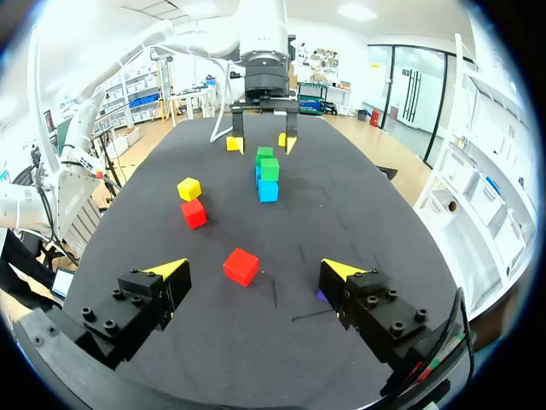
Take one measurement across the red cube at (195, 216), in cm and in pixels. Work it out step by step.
Real size ≈ 4.0 cm
Edges: (188, 202), (200, 225)
Apparent size = √((200 − 188)² + (225 − 202)²) = 26 px
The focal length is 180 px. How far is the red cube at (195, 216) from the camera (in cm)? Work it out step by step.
Depth = focal length × real size / apparent size = 180 × 4.0 / 26 = 27.7 cm
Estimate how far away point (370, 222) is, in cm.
28.0
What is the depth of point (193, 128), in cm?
63.4
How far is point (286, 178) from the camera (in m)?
0.378
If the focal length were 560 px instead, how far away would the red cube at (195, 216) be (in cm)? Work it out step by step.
Depth = focal length × real size / apparent size = 560 × 4.0 / 26 = 86.2 cm
